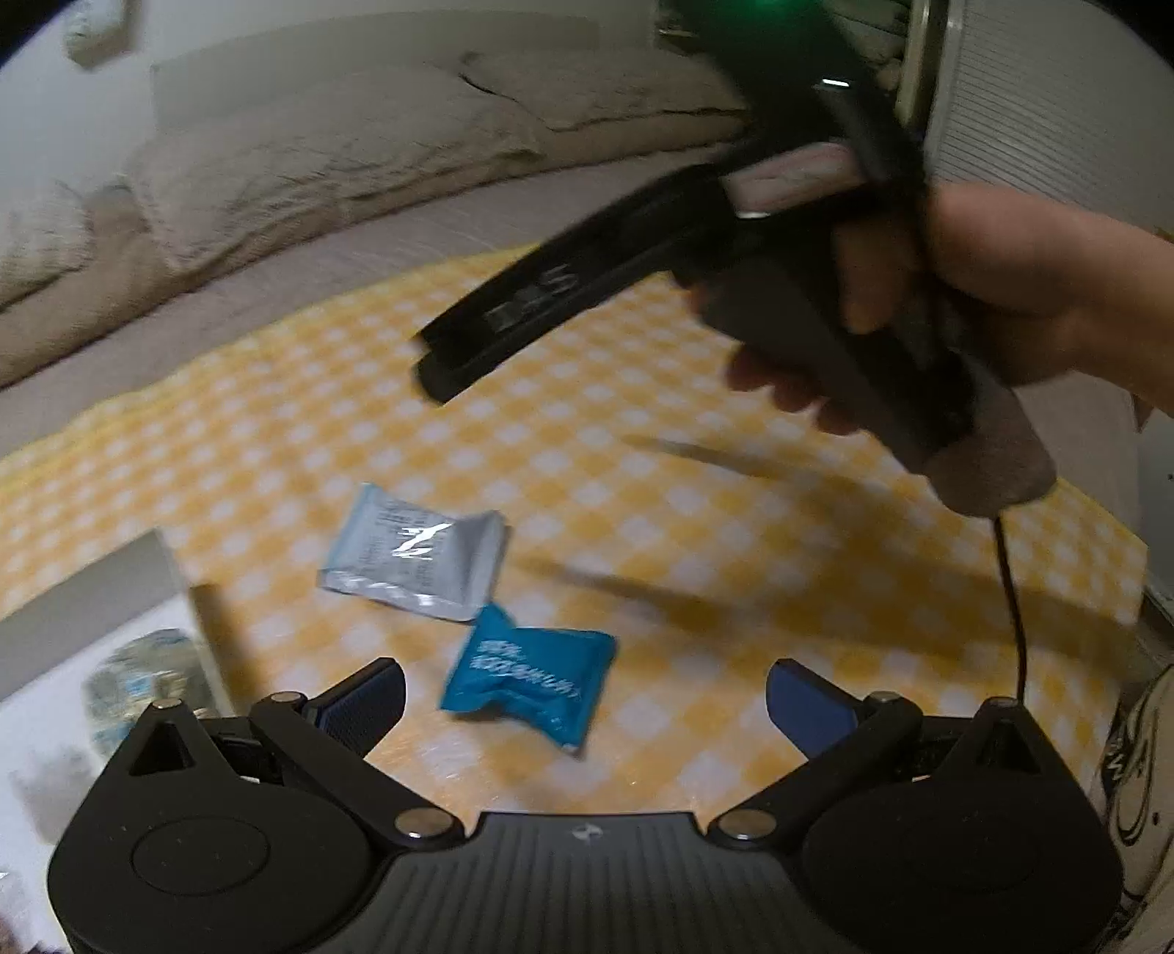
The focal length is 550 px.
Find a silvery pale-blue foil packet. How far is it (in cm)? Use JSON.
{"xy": [413, 556], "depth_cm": 27.2}
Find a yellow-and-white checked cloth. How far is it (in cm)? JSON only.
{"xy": [771, 529], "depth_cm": 30.8}
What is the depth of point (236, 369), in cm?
41.7
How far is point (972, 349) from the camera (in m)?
0.127
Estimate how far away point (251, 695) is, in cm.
22.6
